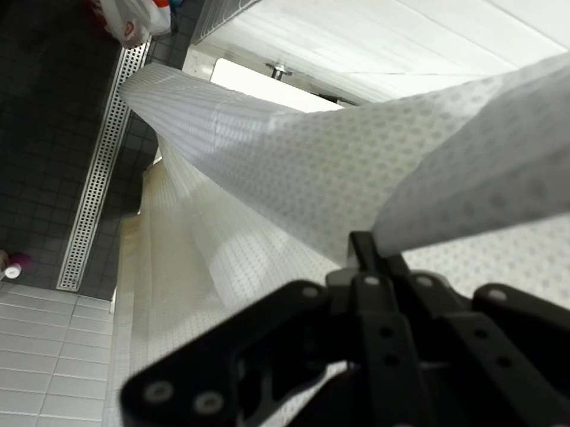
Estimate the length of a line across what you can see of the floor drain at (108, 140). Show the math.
Physical size ≈ 84.2 cm
Opposite edges: (65, 290), (135, 47)
Apparent size = √((135 − 65)² + (290 − 47)²) = 253 px
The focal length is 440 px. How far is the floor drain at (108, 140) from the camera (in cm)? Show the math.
Distance = focal length × physical size / apparent size = 440 × 84.2 / 253 = 146.4 cm
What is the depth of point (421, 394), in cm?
7.5
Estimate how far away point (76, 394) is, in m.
1.10
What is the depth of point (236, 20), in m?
0.66
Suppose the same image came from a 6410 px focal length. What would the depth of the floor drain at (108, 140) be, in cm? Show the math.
Distance = focal length × physical size / apparent size = 6410 × 84.2 / 253 = 2133.3 cm
